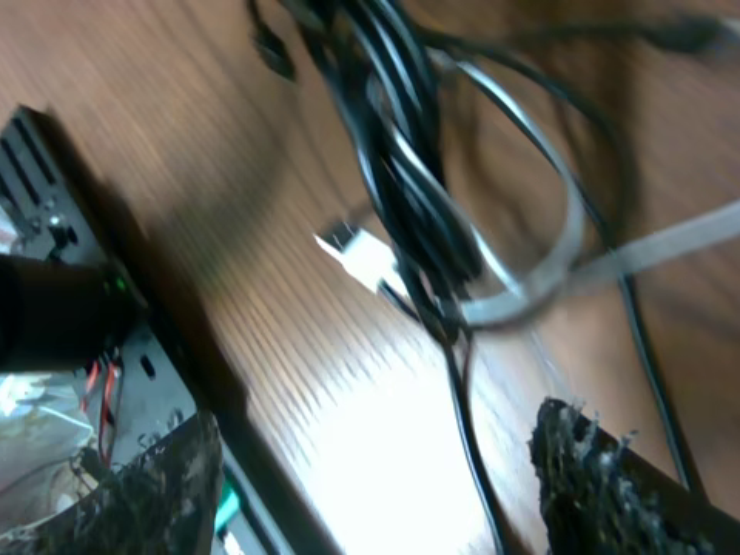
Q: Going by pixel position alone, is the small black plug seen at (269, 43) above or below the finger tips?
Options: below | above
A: above
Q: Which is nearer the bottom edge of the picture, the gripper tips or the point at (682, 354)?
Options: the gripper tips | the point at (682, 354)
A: the gripper tips
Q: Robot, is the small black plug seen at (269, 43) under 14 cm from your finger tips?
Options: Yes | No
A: No
